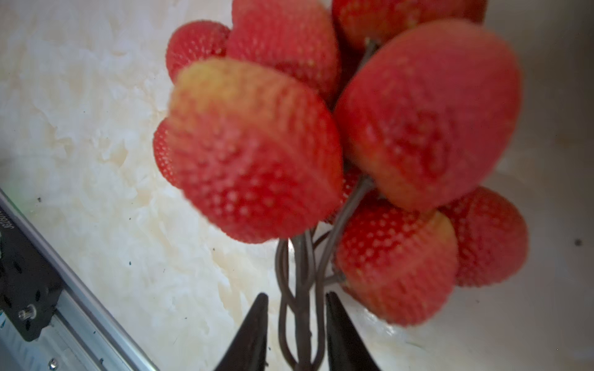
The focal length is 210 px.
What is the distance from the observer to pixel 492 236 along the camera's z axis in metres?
0.067

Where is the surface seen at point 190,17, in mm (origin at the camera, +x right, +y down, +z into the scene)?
(-68, -102, 135)

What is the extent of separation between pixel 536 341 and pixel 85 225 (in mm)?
300

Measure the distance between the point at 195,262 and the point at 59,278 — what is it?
0.514ft

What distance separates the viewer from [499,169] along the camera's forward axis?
93 mm

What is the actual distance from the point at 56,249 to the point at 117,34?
18.5cm

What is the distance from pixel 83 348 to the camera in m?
0.187

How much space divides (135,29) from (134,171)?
9.5 cm

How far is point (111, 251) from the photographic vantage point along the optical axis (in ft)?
0.558

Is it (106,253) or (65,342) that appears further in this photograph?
(65,342)

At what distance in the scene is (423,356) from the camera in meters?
0.107

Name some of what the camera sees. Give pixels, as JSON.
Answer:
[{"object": "stems", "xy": [300, 273]}]

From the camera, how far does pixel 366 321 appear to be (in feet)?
0.375

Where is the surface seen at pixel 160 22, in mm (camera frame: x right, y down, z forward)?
(-92, -104, 142)

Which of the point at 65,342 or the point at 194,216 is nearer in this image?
the point at 194,216

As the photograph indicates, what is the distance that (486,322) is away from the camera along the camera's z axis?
98 mm

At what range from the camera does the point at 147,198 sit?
6.12 inches
